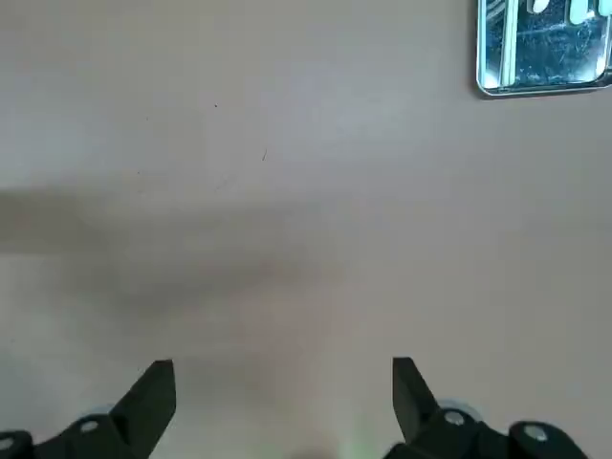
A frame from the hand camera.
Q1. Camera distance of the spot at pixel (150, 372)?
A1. approx. 14.9 cm

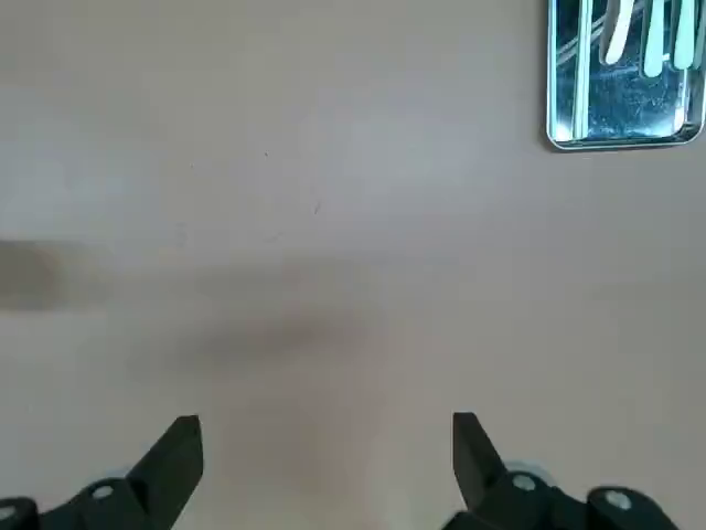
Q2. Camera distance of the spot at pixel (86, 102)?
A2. approx. 56.0 cm

